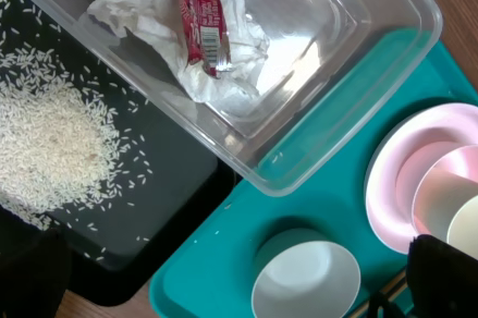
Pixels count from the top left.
fingertips to the black tray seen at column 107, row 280 along approach axis:
7.1 inches.
the black tray left or right of hand:
Left.
